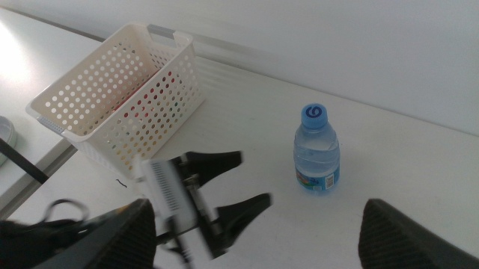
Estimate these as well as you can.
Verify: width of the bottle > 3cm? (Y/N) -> Y
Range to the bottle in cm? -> 43.3cm
